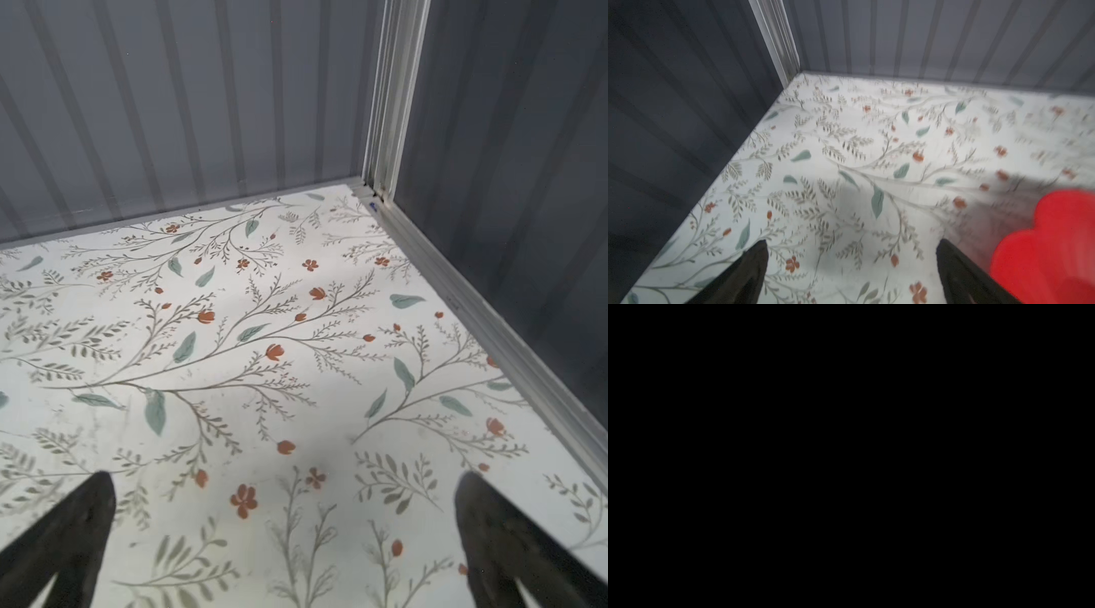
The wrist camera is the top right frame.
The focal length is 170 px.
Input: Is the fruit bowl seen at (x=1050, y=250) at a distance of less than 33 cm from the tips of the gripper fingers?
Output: Yep.
